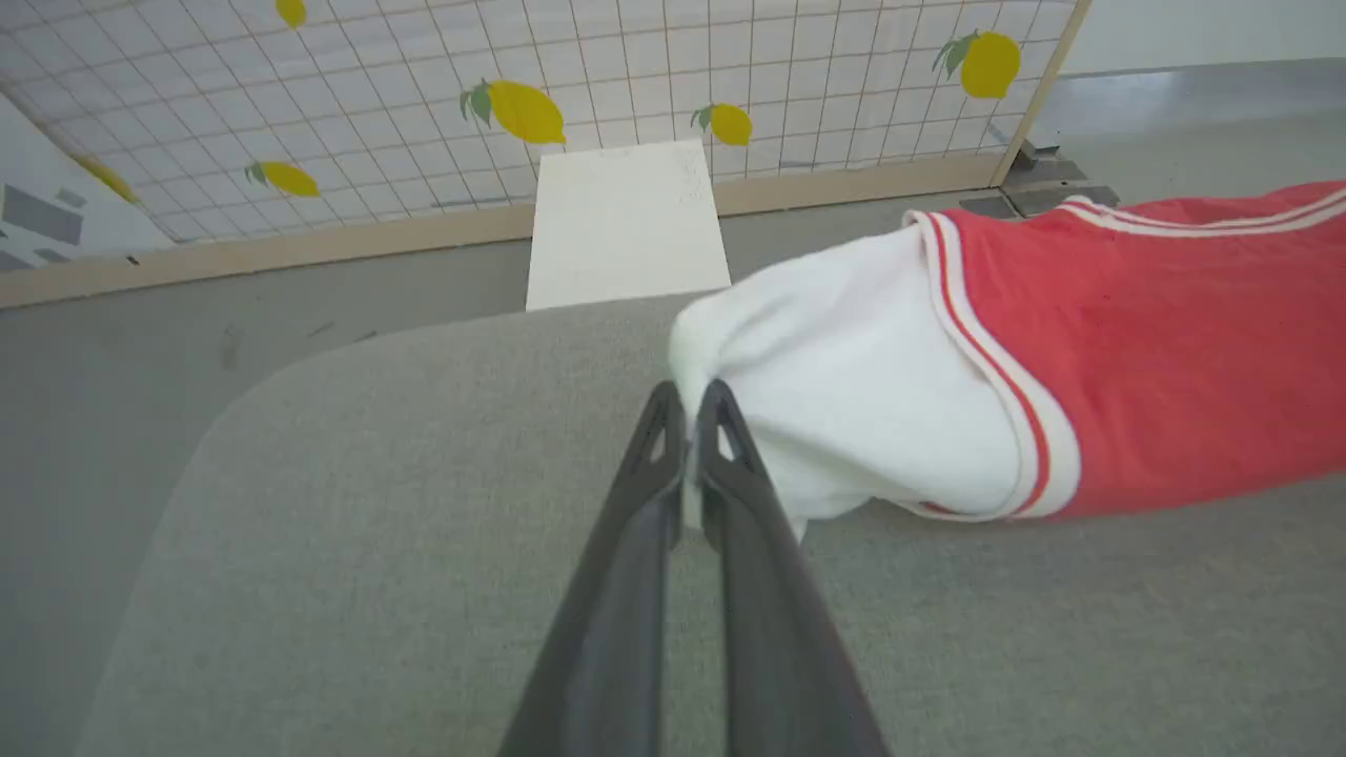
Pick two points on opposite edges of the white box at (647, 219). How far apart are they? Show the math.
Actual span ~ 22.4 cm
Edge pixels: (534, 234), (716, 211)
Apparent span = sqrt((716 - 534)**2 + (234 - 211)**2) = 183 px
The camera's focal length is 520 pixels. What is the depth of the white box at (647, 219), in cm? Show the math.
Distance = focal length * actual span / apparent span = 520 * 22.4 / 183 = 63.7 cm
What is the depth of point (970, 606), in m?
0.170
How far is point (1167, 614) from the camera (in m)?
0.162
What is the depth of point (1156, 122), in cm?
91.8
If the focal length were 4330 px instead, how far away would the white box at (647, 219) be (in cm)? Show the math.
Distance = focal length * actual span / apparent span = 4330 * 22.4 / 183 = 530.0 cm
